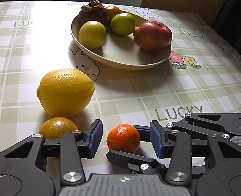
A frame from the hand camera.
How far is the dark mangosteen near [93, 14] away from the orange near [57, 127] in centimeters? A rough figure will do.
22 cm
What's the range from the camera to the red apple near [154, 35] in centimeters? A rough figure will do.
29 cm
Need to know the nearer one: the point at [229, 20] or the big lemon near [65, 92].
the big lemon near [65, 92]
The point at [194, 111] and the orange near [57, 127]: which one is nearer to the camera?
the orange near [57, 127]
